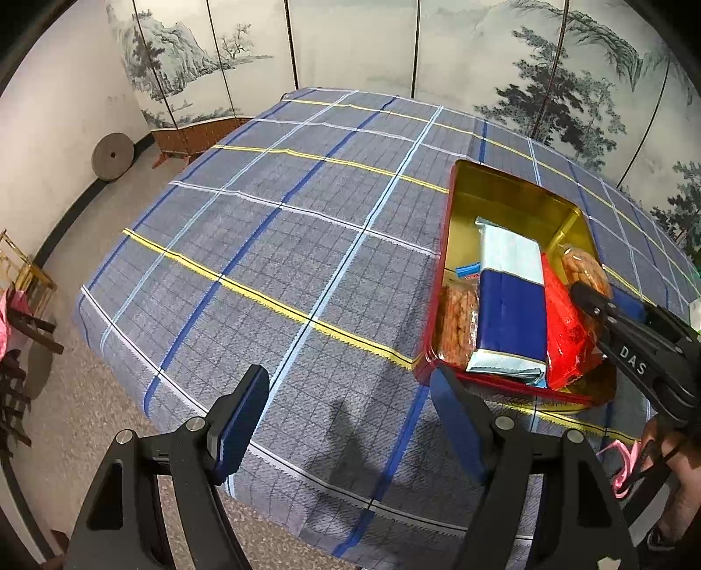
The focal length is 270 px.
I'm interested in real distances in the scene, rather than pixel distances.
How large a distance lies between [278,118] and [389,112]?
0.217m

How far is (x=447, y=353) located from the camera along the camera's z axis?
180mm

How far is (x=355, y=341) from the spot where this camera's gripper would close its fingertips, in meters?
0.077

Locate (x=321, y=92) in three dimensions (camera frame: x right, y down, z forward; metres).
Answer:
(-0.066, -0.488, 0.504)

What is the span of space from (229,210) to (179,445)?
0.290 metres

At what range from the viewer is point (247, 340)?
20.9 cm

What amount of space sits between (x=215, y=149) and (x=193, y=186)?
108mm

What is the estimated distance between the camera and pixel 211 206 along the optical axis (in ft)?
0.973

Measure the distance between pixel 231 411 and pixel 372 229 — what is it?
22.4 cm

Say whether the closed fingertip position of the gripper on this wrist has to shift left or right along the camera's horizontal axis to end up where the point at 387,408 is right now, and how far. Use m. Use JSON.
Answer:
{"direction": "right", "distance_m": 0.027}

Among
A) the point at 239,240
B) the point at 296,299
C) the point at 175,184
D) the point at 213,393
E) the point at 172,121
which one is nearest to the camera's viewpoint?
the point at 213,393

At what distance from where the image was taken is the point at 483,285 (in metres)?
0.162

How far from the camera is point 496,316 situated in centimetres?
15.0

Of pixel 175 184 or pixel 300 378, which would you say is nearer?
pixel 300 378

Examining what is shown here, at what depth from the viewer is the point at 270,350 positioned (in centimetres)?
20.5

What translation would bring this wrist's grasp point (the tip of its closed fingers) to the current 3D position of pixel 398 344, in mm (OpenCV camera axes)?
(38, 1, 74)

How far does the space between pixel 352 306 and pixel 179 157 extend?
85.10 inches

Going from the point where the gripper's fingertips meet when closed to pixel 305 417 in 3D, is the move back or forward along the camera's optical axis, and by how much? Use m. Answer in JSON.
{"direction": "forward", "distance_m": 0.048}

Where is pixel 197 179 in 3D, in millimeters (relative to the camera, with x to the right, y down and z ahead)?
(-230, -180, 334)

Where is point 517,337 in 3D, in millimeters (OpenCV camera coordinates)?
(103, 24, 142)

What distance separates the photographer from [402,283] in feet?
0.762

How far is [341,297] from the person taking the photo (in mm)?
227

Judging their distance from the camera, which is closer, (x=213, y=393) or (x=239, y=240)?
(x=213, y=393)

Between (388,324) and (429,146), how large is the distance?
30.9cm

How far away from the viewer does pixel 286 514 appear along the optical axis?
0.140 m

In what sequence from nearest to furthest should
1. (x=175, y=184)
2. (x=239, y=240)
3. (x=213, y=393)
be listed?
(x=213, y=393), (x=239, y=240), (x=175, y=184)
